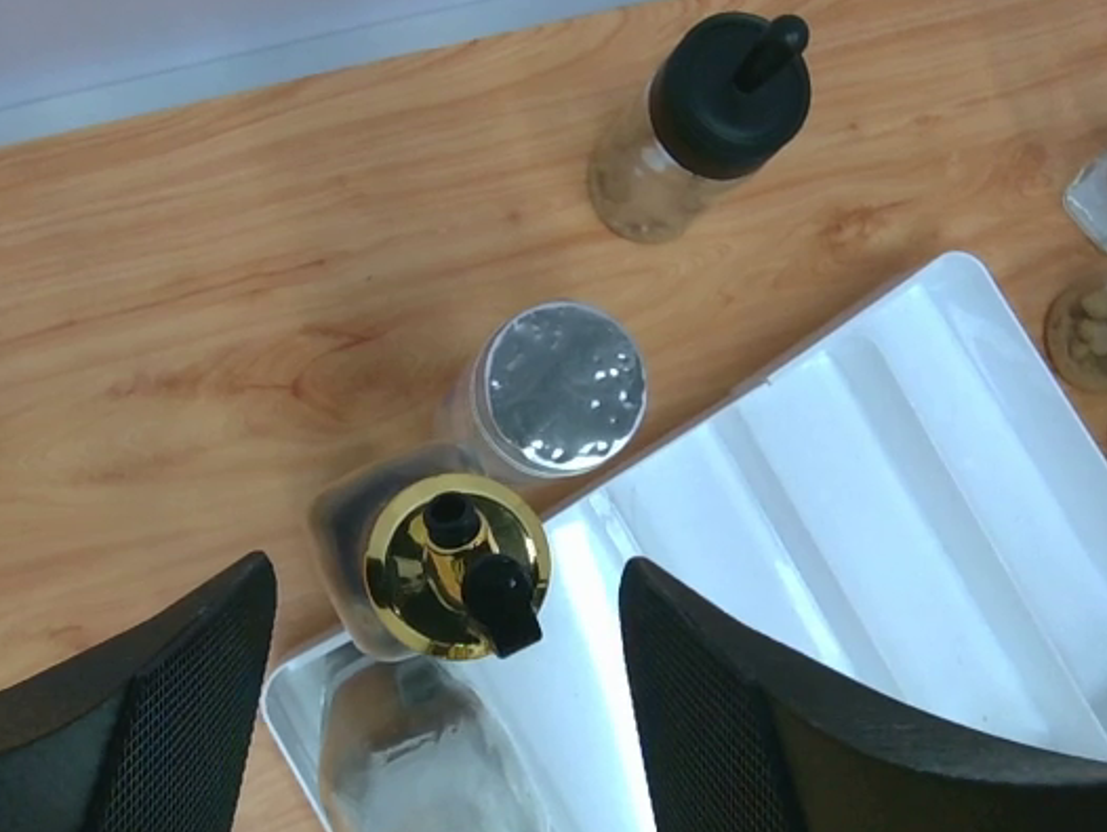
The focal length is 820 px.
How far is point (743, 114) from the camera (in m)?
0.331
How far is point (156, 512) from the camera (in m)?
0.395
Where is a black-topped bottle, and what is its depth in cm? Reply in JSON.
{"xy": [725, 104], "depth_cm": 33.0}
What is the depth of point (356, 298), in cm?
41.5
